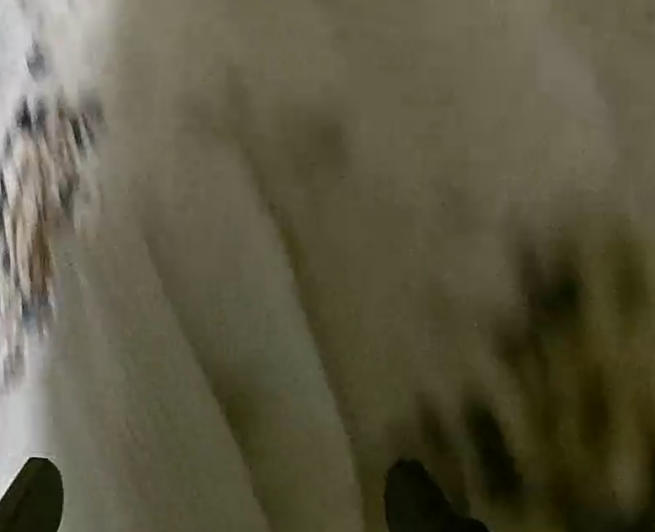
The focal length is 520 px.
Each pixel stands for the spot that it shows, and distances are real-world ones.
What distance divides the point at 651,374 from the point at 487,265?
0.046 meters

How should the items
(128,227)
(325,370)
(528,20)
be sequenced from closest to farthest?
(528,20)
(325,370)
(128,227)

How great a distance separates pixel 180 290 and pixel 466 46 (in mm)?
133

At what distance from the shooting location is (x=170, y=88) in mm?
188

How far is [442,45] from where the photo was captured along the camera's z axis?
0.120m

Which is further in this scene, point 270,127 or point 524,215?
point 270,127

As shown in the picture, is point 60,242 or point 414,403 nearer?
point 414,403

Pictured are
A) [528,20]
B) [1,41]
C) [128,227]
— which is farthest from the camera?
[1,41]

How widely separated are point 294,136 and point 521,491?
0.380ft

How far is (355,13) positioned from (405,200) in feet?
0.180

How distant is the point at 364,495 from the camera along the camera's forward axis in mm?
141

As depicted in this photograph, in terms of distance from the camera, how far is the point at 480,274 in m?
0.119

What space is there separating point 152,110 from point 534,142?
0.151m

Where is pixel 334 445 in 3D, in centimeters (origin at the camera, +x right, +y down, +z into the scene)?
(0.3, 5.3, 14.7)

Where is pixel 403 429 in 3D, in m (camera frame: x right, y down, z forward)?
(0.021, 0.043, 0.134)

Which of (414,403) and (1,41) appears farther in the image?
(1,41)

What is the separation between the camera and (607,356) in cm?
10.1

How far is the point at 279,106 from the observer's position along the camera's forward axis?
0.154 meters

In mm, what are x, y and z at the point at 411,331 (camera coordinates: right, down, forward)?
(22, 16, 131)

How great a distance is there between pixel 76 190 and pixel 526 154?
220 mm

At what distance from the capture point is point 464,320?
12.2cm

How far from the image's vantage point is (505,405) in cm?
11.6

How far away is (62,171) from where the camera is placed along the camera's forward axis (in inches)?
9.98
